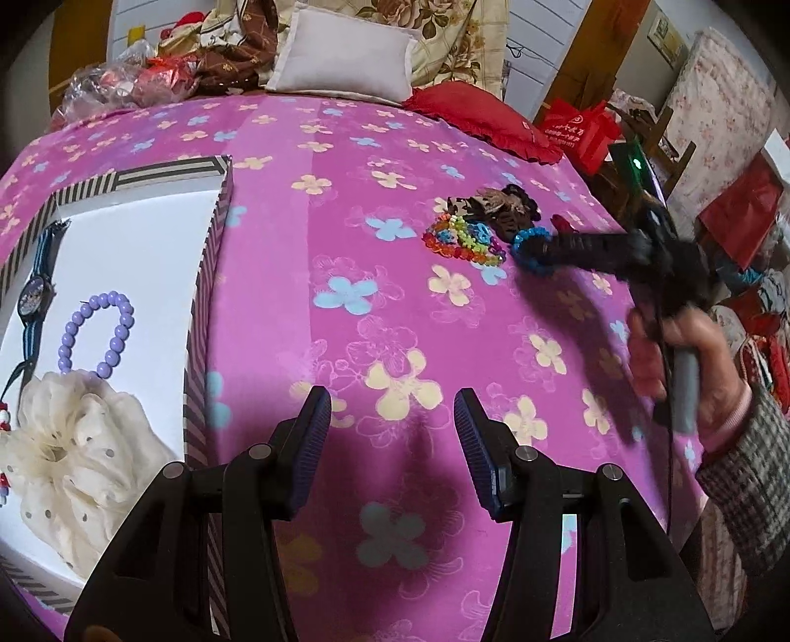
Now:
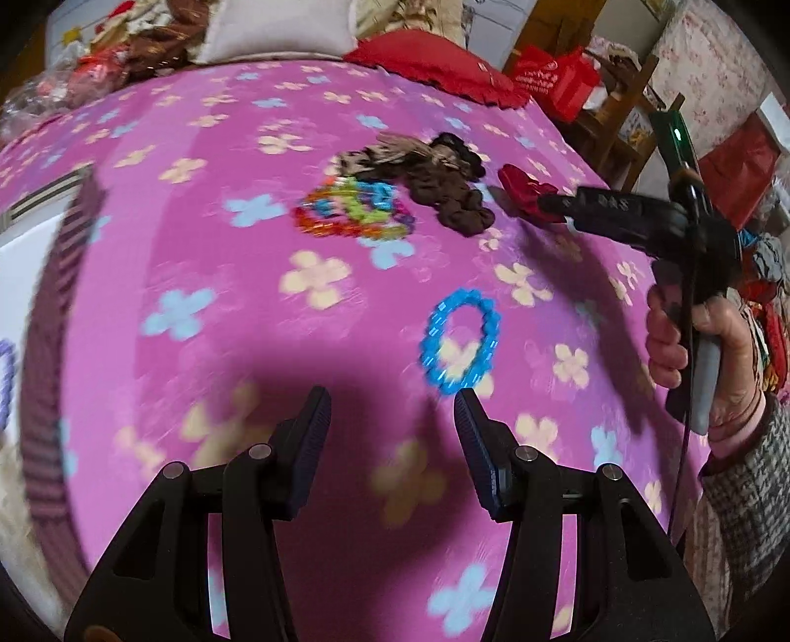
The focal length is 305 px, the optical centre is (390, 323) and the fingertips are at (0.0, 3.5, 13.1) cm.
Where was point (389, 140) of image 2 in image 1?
[486, 193]
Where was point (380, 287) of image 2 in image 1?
[491, 297]
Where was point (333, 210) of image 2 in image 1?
[452, 239]
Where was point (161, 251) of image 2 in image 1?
[315, 246]
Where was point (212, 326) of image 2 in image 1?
[381, 308]
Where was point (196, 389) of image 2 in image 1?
[375, 352]
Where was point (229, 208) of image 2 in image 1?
[369, 224]
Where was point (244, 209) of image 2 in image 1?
[381, 227]
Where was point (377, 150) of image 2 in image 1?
[481, 201]
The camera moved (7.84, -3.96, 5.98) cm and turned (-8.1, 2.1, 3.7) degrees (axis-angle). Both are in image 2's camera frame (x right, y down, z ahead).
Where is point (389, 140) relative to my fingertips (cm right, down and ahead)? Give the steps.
Same point in image 1: (486, 193)
Lens distortion: too large to triangulate
Depth ≈ 19.9 cm
Right of the camera ≈ -0.1 cm
Down from the camera ≈ -13.7 cm
Offset = (right, down, depth) − fingertips = (-0.1, -13.7, 19.9) − (0.0, 3.5, 13.1) = (-0.1, -17.2, 6.8) cm
Between the fingers? no
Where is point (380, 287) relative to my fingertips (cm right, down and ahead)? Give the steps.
Same point in image 1: (491, 297)
Lens distortion: small
Without the rotation = (491, 297) rotated by (8.1, -2.1, -3.7) degrees = (478, 247)
Shift in x = 478 − 380 = 98 px
Pixels from centre = 478 − 390 = 88 px
Depth = (focal length × move right − pixels from centre × move ahead) ÷ shift = (305 × 7.84 − 88 × 5.98) ÷ 98 = (2391.2 − 526.24) ÷ 98 = 1864.96 ÷ 98 = 19.0 cm
Right of the camera = (x − centre x) × depth ÷ focal length = (380 − 390) × 19.0 ÷ 305 = -0.6 cm
Down from the camera = (y − centre y) × depth ÷ focal length = (287 − 323) × 19.0 ÷ 305 = -2.2 cm
Offset = (right, down, depth) − fingertips = (-0.6, -2.2, 19.0) − (0.0, 3.5, 13.1) = (-0.6, -5.7, 5.9) cm
Between the fingers? no
